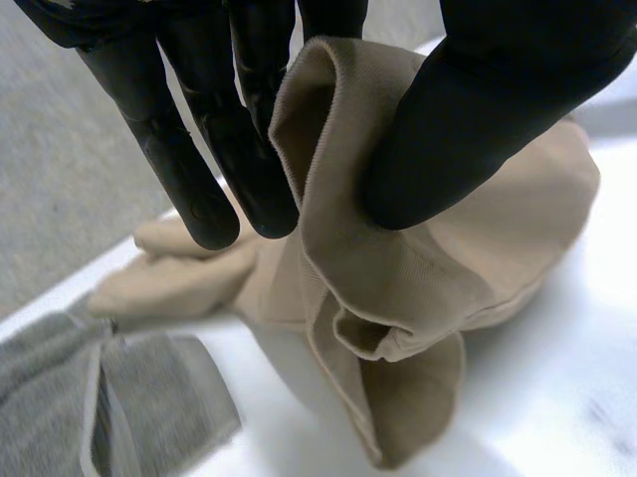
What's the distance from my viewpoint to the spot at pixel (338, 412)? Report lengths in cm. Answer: Along the camera's viewing axis, the spot at pixel (338, 412) is 22.3 cm out.
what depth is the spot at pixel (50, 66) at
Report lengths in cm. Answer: Measured from the camera, the spot at pixel (50, 66) is 55.7 cm away.
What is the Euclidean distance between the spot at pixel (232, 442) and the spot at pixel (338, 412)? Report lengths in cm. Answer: The direct distance between the spot at pixel (232, 442) and the spot at pixel (338, 412) works out to 6.8 cm.
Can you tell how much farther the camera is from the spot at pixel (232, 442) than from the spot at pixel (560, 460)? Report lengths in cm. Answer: From the camera, the spot at pixel (232, 442) is more distant than the spot at pixel (560, 460) by 6.6 cm.
